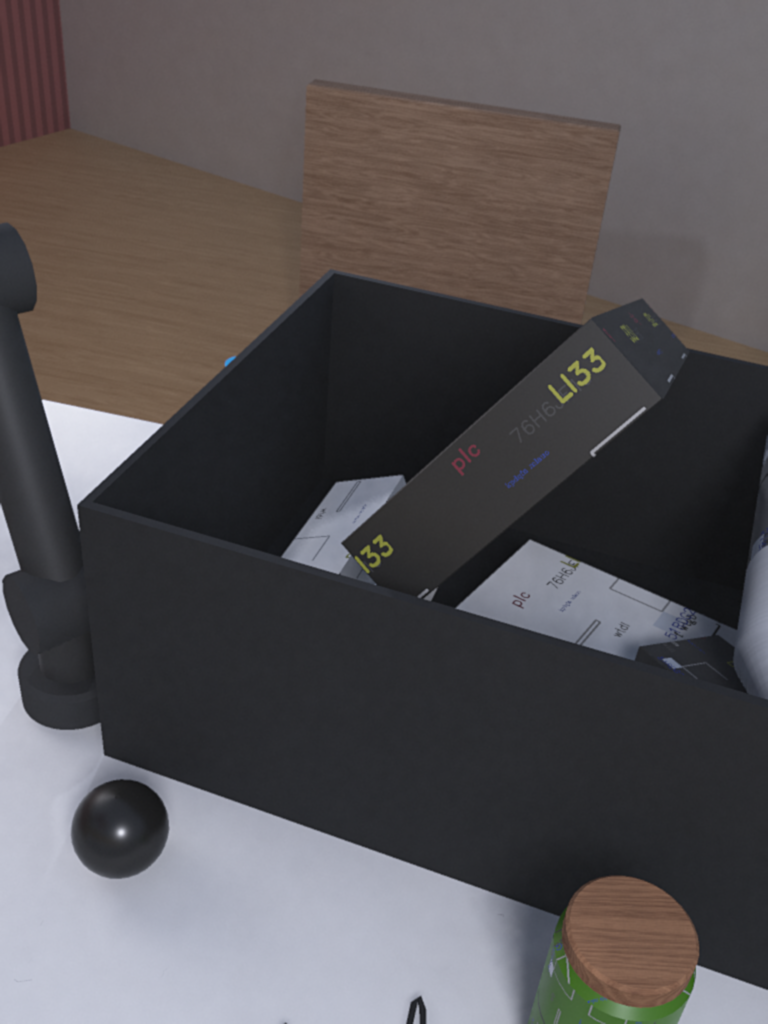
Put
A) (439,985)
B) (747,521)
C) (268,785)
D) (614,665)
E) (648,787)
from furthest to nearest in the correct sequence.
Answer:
1. (747,521)
2. (268,785)
3. (439,985)
4. (648,787)
5. (614,665)

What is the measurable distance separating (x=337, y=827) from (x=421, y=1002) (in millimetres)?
129

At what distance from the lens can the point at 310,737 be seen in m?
0.68

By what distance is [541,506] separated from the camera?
3.292 ft

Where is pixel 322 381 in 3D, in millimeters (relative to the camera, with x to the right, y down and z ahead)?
(-57, -120, 994)

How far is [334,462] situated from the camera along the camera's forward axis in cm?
105.9

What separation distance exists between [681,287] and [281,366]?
9.486ft

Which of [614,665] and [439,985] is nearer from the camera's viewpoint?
[614,665]

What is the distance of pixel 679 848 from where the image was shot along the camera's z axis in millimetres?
623

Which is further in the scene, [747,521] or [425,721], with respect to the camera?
[747,521]

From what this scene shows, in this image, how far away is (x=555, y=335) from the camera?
907 mm

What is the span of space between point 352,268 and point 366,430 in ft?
5.83

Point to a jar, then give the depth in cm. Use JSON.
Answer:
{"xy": [618, 957], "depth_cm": 53.2}

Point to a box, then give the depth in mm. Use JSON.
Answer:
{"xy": [520, 449], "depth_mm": 605}

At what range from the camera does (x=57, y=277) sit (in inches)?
137.24

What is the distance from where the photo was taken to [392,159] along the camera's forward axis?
253.8 cm

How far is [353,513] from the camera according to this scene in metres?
0.83

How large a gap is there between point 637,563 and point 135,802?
20.78 inches

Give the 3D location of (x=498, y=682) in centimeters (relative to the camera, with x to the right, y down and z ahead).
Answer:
(6.4, 9.5, 60.2)
